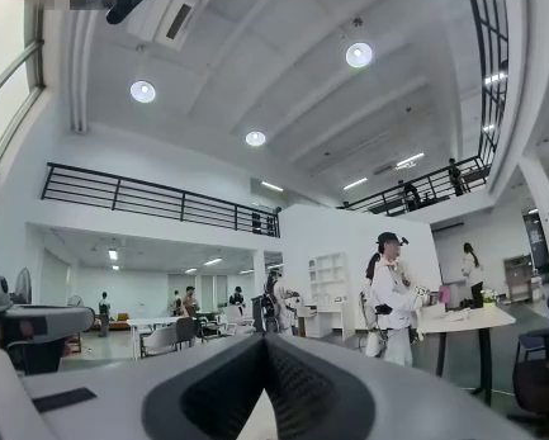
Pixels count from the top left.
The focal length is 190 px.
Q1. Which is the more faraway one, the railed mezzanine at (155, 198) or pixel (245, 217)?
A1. pixel (245, 217)

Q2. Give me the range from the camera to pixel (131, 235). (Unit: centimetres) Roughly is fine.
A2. roughly 317cm

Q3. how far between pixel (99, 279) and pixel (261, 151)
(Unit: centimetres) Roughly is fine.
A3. roughly 755cm

